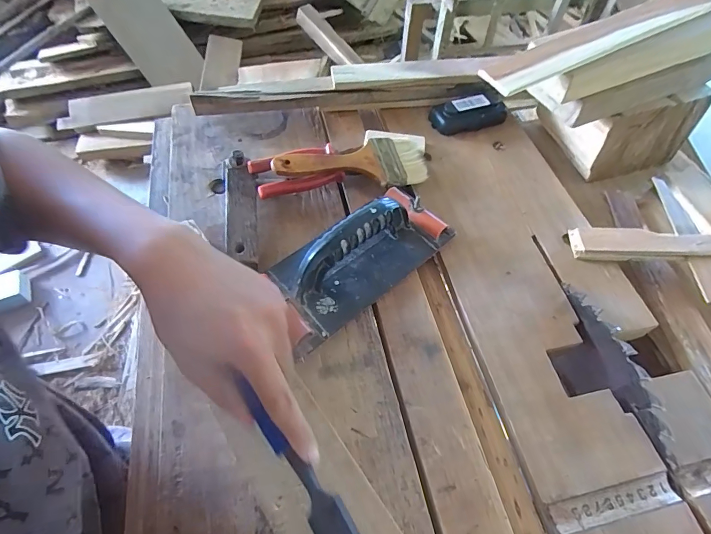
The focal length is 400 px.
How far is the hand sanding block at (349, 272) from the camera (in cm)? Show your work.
Endpoints: (294, 352), (454, 231)
True span ≈ 20.0 cm
Span in pixels = √((454 - 294)² + (352 - 231)²) = 201 px
Depth = focal length × true span / span in pixels = 400 × 20.0 / 201 = 39.8 cm
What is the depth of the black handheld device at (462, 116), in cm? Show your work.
Endpoints: (429, 122), (505, 106)
True span ≈ 10.8 cm
Span in pixels = √((505 - 429)² + (122 - 106)²) = 78 px
Depth = focal length × true span / span in pixels = 400 × 10.8 / 78 = 55.4 cm
